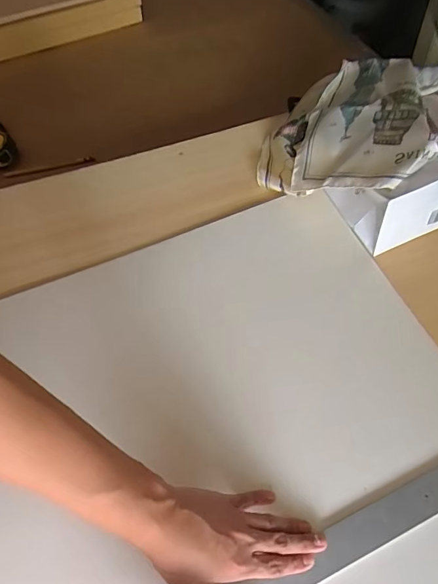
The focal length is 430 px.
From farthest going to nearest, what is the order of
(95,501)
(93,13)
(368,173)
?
1. (93,13)
2. (368,173)
3. (95,501)

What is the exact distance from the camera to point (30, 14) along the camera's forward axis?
0.96 metres

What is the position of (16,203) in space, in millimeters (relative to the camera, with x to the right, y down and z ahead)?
(-295, -129, 642)

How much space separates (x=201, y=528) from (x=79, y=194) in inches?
19.05

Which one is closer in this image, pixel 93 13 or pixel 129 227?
pixel 129 227

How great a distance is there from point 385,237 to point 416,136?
128mm

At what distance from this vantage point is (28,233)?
621 mm

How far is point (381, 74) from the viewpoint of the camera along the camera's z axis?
2.060 feet

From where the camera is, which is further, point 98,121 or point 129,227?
point 98,121

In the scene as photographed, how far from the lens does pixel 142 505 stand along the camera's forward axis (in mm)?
336

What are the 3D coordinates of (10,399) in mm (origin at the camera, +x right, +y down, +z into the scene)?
(-137, 71, 284)

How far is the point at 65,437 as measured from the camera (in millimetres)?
307

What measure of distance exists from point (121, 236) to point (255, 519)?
40.0cm

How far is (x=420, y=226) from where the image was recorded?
593mm

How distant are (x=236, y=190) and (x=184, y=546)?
48.2 cm

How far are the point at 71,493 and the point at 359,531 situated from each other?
289 millimetres

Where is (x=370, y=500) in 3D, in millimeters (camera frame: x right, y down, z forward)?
(159, 219, 440)

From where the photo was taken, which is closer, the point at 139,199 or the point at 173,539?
the point at 173,539

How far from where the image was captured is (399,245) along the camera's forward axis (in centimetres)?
60.5

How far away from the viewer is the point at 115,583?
1.368 ft

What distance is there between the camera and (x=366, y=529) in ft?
1.39

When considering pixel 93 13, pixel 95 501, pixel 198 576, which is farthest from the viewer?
pixel 93 13

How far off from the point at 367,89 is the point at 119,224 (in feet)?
1.30
